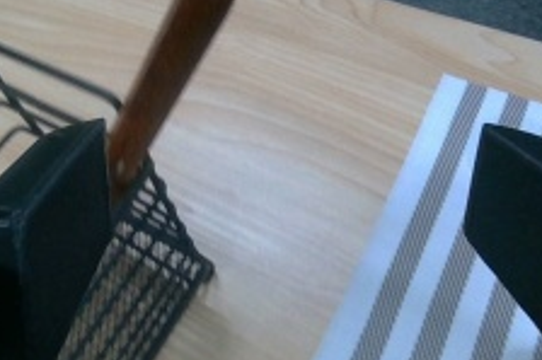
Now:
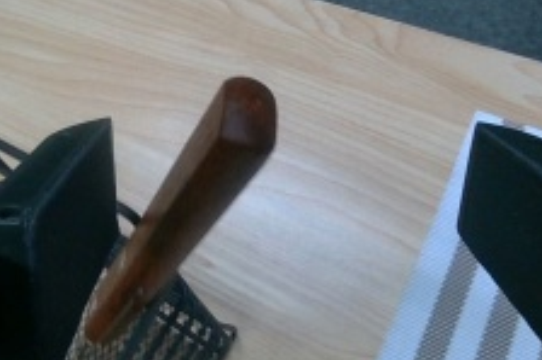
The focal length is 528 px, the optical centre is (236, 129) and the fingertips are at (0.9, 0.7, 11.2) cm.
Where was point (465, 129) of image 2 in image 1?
[432, 91]
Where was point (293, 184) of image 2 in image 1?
[271, 139]
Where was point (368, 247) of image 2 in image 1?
[340, 194]
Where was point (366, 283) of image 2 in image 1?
[337, 226]
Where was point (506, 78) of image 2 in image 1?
[471, 45]
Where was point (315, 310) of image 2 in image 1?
[289, 250]
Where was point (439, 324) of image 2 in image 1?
[402, 262]
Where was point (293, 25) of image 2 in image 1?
out of view
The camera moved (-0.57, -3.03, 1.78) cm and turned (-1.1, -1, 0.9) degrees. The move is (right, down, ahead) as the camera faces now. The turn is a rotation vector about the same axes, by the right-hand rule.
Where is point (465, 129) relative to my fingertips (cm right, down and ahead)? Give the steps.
In image 1: (432, 91)
Lens distortion: small
Without the rotation = (432, 91) rotated by (1.1, 1, -0.9) degrees = (442, 77)
Parallax in y = 77 - 129 = -52 px
Pixels from centre = 77 - 129 = -52 px
Depth = (focal length * move down - pixels from centre * move ahead) / parallax = (528 * (-3.03) - (-52) * 1.78) / (-52) = (-1599.84 - (-92.56)) / (-52) = -1507.28 / (-52) = 29.0 cm
Right of the camera = (x - centre x) * depth / focal length = (465 - 236) * 29.0 / 528 = 12.6 cm
Down from the camera = (y - centre y) * depth / focal length = (129 - 129) * 29.0 / 528 = 0.0 cm
From the fingertips = (right, down, depth) - fingertips = (12.6, 0.0, 29.0) - (0.9, 0.7, 11.2) = (11.7, -0.7, 17.8) cm
Is that point where the fingertips would close? no
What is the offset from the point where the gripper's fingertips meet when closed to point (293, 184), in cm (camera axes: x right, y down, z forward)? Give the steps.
In image 1: (271, 139)
Lens distortion: small
Without the rotation = (271, 139) rotated by (1.1, 1, -0.9) degrees = (280, 128)
Parallax in y = 128 - 184 = -56 px
Pixels from centre = 128 - 129 = -1 px
Depth = (focal length * move down - pixels from centre * move ahead) / parallax = (528 * (-3.03) - (-1) * 1.78) / (-56) = (-1599.84 - (-1.78)) / (-56) = -1598.06 / (-56) = 28.5 cm
Right of the camera = (x - centre x) * depth / focal length = (293 - 236) * 28.5 / 528 = 3.1 cm
Down from the camera = (y - centre y) * depth / focal length = (184 - 129) * 28.5 / 528 = 3.0 cm
From the fingertips = (right, down, depth) - fingertips = (3.1, 3.0, 28.5) - (0.9, 0.7, 11.2) = (2.2, 2.3, 17.3) cm
Is that point where the fingertips would close? no
